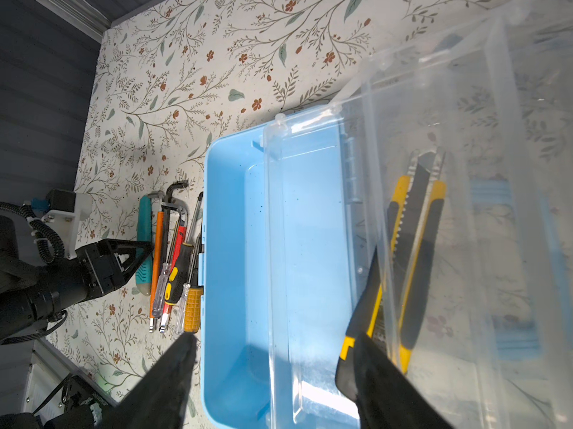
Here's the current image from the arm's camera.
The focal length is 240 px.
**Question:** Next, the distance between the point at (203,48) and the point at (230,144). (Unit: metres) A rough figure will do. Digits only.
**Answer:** 0.24

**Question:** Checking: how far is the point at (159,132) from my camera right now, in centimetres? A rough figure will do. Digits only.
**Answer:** 43

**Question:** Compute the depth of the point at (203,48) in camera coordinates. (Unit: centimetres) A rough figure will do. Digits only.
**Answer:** 40

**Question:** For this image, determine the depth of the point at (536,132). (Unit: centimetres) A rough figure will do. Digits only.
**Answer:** 21

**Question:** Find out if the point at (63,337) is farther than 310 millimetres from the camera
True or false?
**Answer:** True

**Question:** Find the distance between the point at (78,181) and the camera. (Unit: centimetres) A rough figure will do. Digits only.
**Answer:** 54

